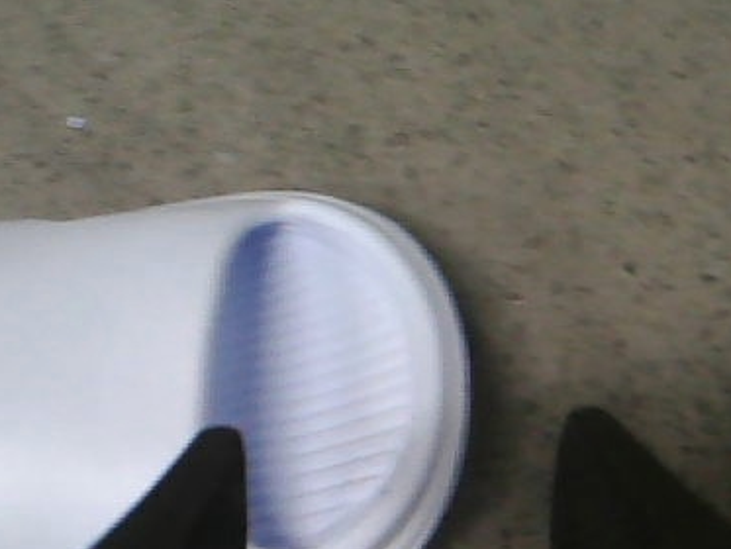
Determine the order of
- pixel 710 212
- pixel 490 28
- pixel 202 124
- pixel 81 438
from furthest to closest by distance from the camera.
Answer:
pixel 202 124
pixel 490 28
pixel 710 212
pixel 81 438

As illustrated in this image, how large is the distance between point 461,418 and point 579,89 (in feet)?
0.315

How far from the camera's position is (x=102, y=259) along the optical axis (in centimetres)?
21.2

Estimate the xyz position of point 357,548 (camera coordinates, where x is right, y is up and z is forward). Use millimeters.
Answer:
(-1, -52, 185)

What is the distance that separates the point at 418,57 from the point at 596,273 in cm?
8.3

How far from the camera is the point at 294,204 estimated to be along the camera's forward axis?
225mm

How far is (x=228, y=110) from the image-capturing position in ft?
0.913

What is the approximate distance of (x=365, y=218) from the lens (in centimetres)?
21.7

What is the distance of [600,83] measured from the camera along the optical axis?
0.235m

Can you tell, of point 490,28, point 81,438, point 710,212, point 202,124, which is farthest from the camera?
point 202,124

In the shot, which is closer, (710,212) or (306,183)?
(710,212)

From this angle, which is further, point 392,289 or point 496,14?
point 496,14

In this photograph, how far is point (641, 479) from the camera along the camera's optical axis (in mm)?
94

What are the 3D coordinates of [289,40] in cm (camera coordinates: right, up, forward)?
(-2.3, 6.9, 28.1)

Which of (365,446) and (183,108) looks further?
(183,108)

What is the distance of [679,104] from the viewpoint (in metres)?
0.225

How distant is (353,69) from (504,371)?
0.332 ft

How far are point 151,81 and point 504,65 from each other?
0.369 feet

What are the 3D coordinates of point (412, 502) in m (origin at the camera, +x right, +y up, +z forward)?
(0.009, -0.043, 0.183)

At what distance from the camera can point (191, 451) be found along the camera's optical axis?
0.106 metres

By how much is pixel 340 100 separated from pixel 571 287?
88 mm

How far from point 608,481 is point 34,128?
0.841 ft

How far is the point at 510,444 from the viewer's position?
0.208 meters
